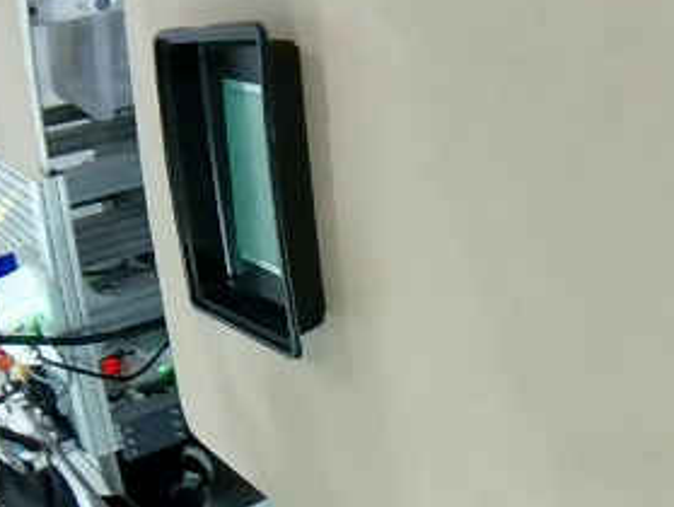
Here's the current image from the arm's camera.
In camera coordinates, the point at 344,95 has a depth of 440 millimetres.
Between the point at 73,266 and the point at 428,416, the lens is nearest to the point at 428,416.
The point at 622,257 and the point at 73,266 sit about 1480 millimetres from each other.
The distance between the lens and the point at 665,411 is 315 millimetres.
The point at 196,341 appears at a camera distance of 694 millimetres.
